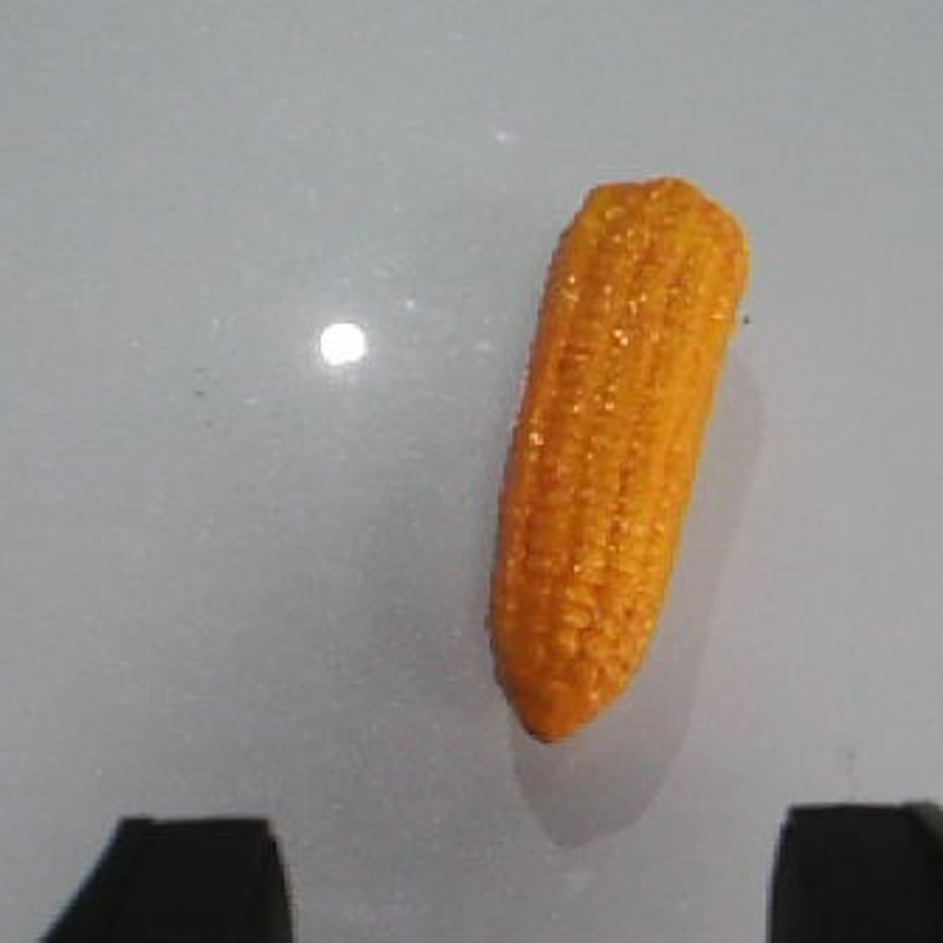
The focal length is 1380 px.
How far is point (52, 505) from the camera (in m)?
0.338
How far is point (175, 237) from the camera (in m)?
0.371
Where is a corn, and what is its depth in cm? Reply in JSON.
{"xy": [648, 268], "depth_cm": 31.4}
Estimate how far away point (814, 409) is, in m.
0.347
